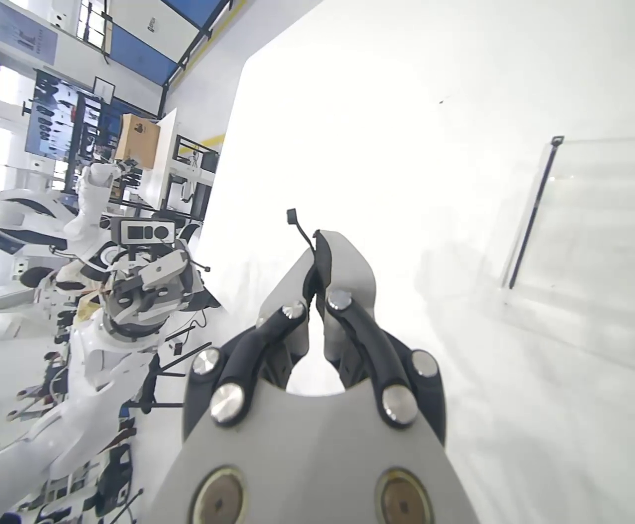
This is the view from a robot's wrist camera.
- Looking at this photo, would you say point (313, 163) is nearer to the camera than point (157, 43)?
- Yes.
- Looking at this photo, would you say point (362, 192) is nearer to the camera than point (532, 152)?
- No.
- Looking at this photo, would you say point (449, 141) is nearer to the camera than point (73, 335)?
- Yes.
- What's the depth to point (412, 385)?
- Approx. 6.5 centimeters.
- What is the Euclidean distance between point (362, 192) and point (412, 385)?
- Approx. 23.0 centimeters.
